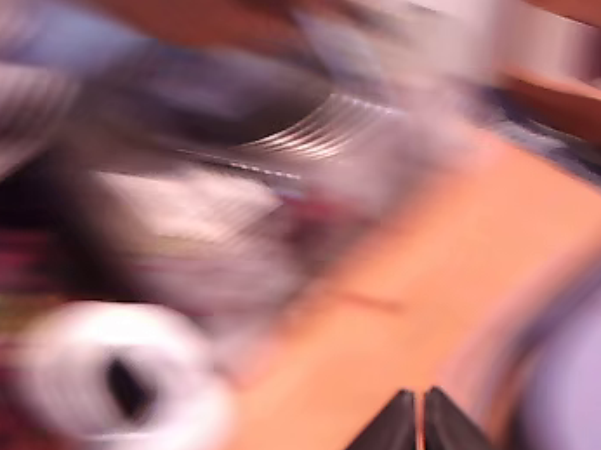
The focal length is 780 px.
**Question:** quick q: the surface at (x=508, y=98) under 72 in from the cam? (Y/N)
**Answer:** Y.

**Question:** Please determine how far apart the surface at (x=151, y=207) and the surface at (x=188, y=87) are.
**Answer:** Approx. 4.6 in.

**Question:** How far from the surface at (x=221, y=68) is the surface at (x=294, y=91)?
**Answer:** Approx. 2.4 in.

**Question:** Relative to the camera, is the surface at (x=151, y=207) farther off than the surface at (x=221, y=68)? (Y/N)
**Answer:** N.

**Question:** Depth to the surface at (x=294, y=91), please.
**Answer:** Approx. 22.4 in.

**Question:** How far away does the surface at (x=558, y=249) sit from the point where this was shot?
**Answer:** Approx. 22.7 in.

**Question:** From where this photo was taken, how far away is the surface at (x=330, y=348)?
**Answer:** Approx. 21.7 in.

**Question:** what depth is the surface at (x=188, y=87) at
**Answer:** Approx. 22.8 in.

